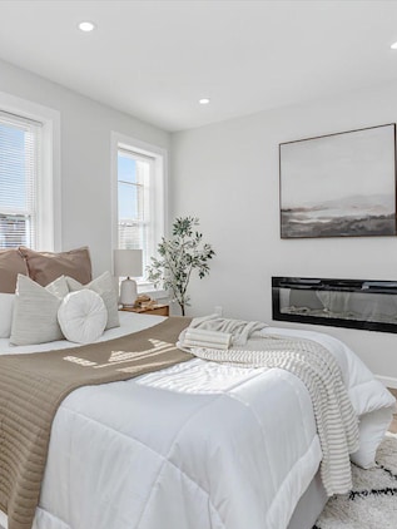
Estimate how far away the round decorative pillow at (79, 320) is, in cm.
233.6
